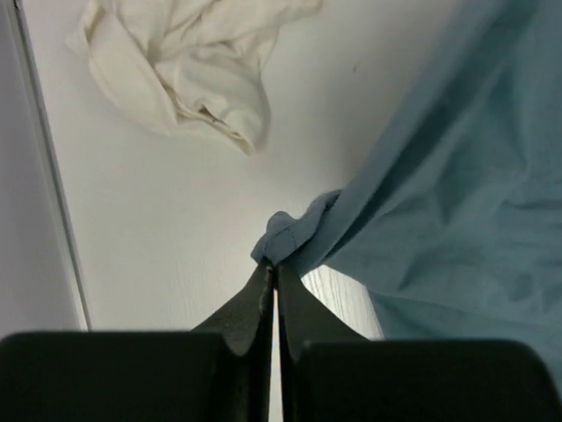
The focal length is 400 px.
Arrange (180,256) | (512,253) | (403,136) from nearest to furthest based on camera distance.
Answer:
1. (403,136)
2. (512,253)
3. (180,256)

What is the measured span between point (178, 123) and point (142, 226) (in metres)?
0.130

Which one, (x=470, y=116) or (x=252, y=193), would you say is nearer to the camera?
(x=470, y=116)

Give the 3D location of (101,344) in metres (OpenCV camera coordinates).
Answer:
(-0.016, 0.012, 0.034)

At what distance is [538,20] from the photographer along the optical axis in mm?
320

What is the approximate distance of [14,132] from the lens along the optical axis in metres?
0.433

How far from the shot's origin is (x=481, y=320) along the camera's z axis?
345mm

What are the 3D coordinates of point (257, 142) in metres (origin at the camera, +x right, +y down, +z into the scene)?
(-0.022, -0.066, 0.382)

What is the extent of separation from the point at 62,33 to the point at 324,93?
0.930 feet

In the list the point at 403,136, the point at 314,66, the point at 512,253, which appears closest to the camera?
the point at 403,136

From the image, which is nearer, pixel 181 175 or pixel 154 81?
pixel 154 81

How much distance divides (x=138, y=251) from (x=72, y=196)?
0.095m

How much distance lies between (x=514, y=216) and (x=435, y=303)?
99mm

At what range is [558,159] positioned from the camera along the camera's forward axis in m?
0.327

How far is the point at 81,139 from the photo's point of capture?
413 millimetres

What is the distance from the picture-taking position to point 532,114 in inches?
12.73

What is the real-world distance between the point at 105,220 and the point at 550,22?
446 mm

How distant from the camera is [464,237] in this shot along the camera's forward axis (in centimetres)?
33.8

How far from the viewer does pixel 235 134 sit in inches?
13.90

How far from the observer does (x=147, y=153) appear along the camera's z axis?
401 millimetres

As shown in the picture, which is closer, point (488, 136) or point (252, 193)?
point (488, 136)

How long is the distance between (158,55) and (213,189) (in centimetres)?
13.1

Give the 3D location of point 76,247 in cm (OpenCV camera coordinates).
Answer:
(-22.1, 4.0, 42.1)
